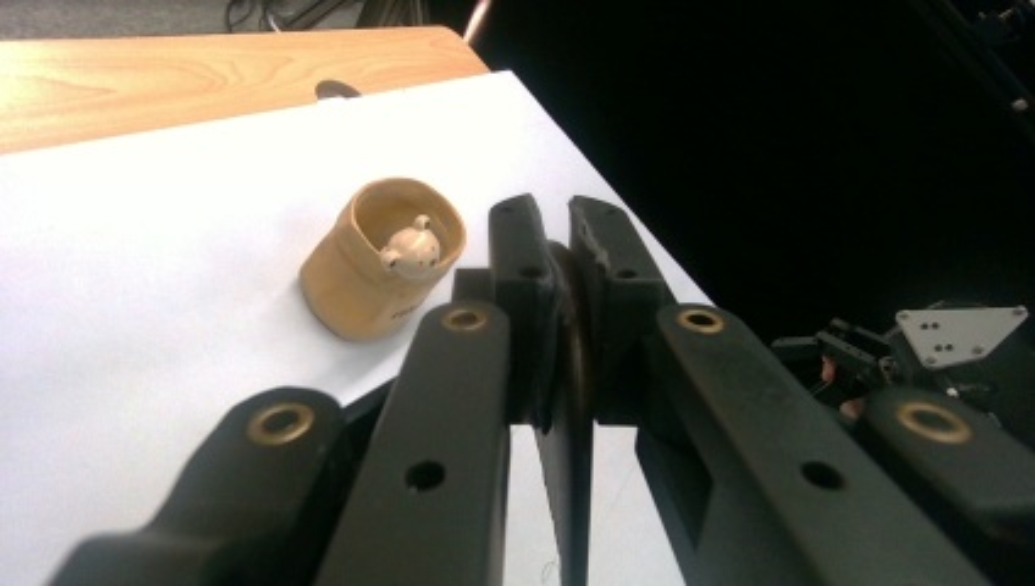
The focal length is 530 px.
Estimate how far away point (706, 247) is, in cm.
127.2
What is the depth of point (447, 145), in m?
0.50
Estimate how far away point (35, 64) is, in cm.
33.3
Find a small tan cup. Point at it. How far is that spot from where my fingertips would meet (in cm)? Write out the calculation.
Where the fingertips would meet: pixel (541, 270), depth ≈ 10.8 cm
Small tan cup: pixel (367, 274), depth ≈ 29.3 cm
Forward = object depth - fingertip depth = 29.3 - 10.8 = 18.5 cm
Right of the fingertips ≈ -8.8 cm
Down from the fingertips ≈ -0.6 cm
Total distance = √(forward² + right² + down²) = √(18.5² + (-8.8)² + (-0.6)²) = 20.5 cm
